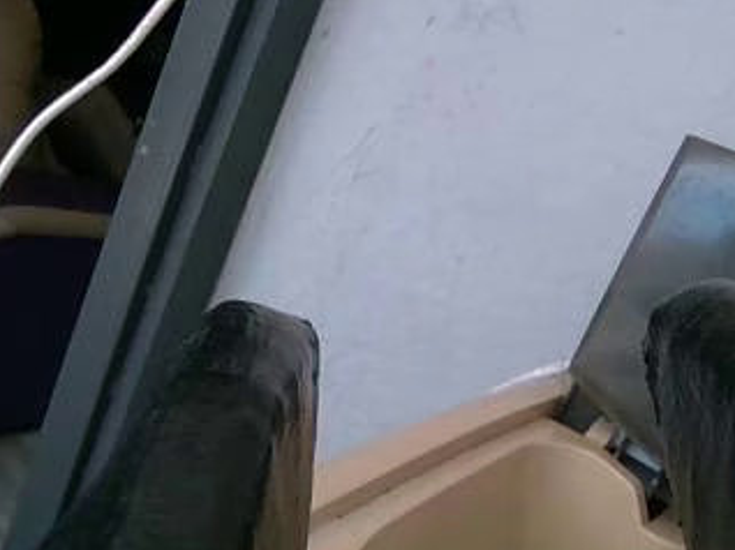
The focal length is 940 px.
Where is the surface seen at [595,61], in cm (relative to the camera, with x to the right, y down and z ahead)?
(16.3, -15.3, 65.6)

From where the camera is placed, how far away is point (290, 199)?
2.563 ft

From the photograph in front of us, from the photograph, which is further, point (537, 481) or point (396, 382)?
point (396, 382)

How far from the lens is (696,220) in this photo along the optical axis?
1.507 feet

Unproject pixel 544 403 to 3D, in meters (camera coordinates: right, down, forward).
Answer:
(0.083, 0.060, 0.435)

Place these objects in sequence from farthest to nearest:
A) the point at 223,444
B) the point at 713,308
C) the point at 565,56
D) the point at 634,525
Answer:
the point at 565,56 > the point at 634,525 > the point at 713,308 > the point at 223,444

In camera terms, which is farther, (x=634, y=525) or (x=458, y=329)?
(x=458, y=329)

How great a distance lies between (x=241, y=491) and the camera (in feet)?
0.213

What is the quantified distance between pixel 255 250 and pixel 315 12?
0.203m

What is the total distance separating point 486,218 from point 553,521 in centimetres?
30.4

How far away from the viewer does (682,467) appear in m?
0.096

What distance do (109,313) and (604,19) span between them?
0.455 m

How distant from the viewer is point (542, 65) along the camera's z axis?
676 millimetres

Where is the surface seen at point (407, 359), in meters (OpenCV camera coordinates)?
(0.032, 0.065, 0.718)

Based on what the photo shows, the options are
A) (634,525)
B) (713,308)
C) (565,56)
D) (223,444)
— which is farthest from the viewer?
(565,56)

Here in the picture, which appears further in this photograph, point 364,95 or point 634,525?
point 364,95

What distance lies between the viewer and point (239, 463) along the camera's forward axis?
0.067m

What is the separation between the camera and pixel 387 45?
73.7cm

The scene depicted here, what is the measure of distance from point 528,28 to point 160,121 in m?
0.297

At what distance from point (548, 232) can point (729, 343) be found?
0.599 m

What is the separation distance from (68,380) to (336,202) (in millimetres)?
278

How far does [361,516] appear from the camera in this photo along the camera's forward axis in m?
0.337

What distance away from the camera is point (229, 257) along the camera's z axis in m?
0.805
